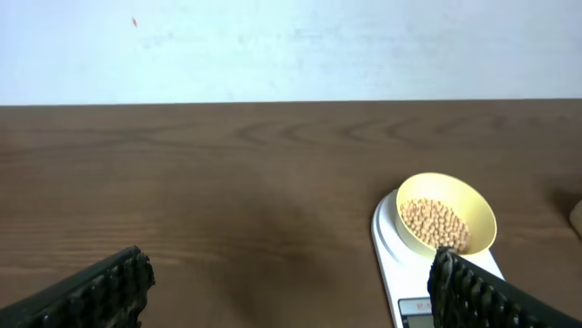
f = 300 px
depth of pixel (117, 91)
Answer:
About 58.3 centimeters.
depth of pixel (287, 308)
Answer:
About 35.5 centimeters.
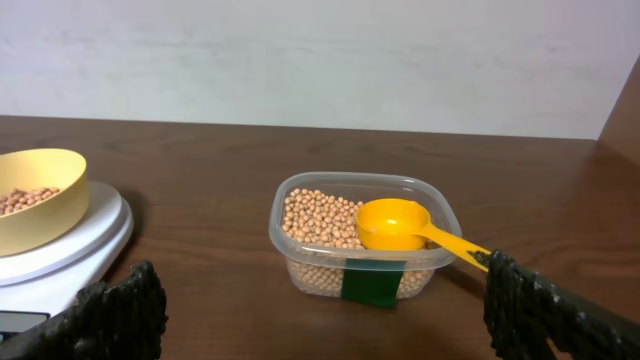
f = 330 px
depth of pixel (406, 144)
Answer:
About 57.6 centimeters.
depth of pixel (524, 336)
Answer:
About 8.2 centimeters.
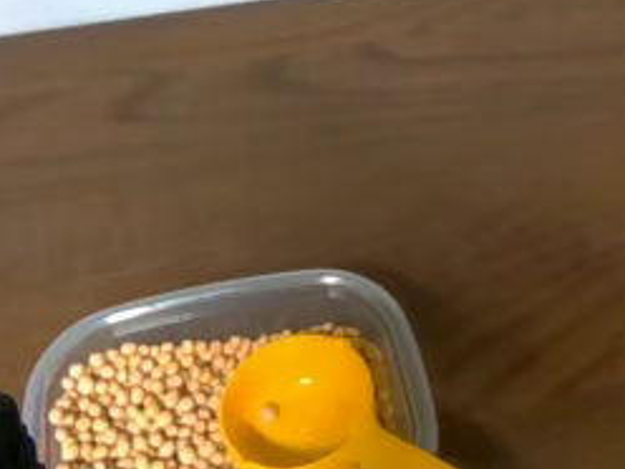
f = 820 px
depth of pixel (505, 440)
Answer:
About 39.5 centimeters.
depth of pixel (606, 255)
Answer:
About 45.4 centimeters.
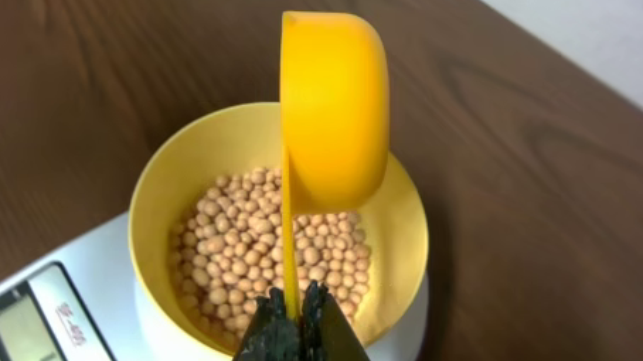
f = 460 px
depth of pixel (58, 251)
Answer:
About 22.0 centimeters.
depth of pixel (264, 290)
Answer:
About 20.1 centimeters.
